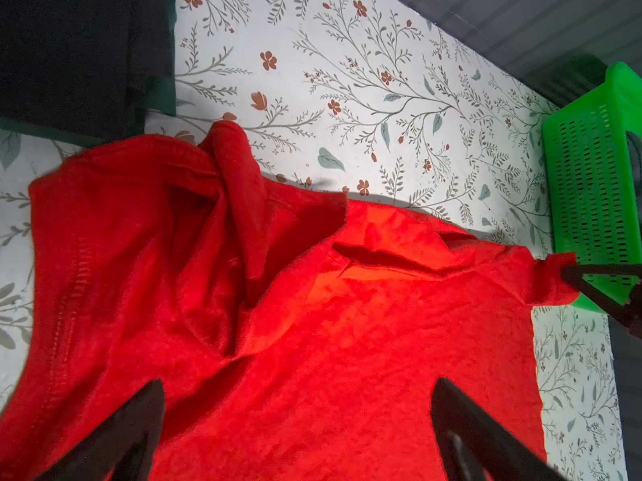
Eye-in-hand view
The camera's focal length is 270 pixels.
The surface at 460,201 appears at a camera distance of 0.370 metres.
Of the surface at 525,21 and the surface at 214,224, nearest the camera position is the surface at 214,224.
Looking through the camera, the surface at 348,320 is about 0.254 metres away.
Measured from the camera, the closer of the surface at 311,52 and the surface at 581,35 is the surface at 311,52.
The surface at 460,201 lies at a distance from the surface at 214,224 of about 0.320 metres.
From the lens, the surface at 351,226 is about 0.250 metres away.
